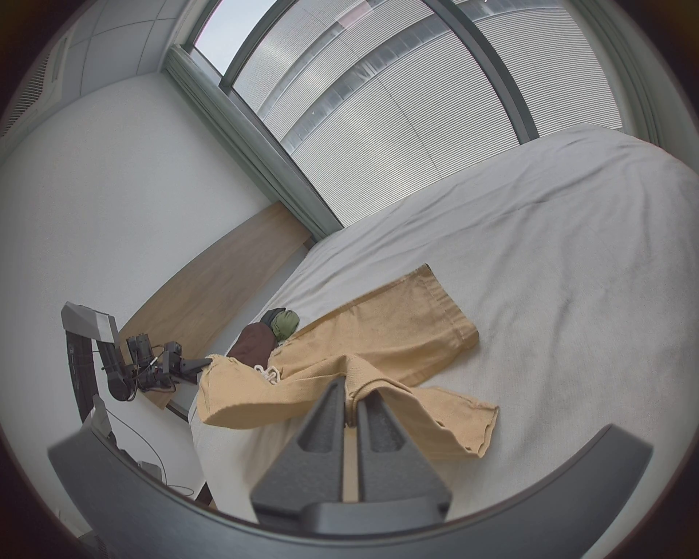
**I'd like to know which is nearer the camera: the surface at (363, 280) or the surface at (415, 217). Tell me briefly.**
That's the surface at (363, 280).

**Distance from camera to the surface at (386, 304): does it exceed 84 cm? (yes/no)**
no

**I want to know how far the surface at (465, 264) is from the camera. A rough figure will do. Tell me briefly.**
34 cm, roughly.

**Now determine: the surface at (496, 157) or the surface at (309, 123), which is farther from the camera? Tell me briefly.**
The surface at (309, 123) sits farther back.

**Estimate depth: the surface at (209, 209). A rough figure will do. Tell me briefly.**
It's roughly 104 cm from the lens.

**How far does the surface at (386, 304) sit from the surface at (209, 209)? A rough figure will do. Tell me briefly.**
Straight line: 130 cm.

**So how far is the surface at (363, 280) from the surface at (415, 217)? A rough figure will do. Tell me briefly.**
Estimated: 34 cm.

